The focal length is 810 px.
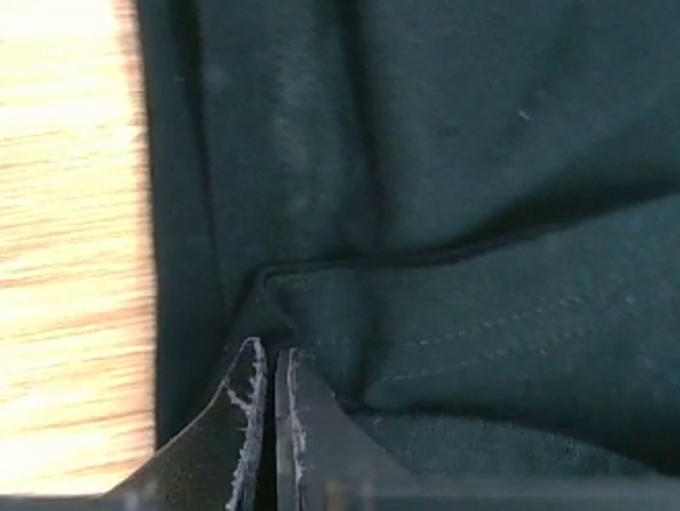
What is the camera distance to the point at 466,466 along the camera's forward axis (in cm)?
16.8

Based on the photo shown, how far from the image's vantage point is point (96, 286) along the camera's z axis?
0.498ft

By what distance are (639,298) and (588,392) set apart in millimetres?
22

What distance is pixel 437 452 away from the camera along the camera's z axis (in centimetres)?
16.6

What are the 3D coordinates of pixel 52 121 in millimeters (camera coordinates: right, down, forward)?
(-53, -25, 148)

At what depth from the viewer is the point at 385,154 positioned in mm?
157

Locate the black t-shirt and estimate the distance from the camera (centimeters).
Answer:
(563, 77), 16.8 centimeters

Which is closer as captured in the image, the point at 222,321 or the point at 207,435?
the point at 207,435

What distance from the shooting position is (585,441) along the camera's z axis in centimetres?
17.5

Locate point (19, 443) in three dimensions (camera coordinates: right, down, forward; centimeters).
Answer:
(-6.1, 3.6, 15.0)

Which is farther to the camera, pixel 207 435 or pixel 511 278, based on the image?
pixel 511 278

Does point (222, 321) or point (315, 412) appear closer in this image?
point (315, 412)

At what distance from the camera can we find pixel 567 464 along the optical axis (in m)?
0.174

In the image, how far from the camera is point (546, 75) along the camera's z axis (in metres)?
0.167

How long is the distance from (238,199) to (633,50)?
0.088 metres

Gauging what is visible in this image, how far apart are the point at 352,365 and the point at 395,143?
0.044 meters

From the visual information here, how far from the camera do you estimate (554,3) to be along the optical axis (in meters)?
0.166
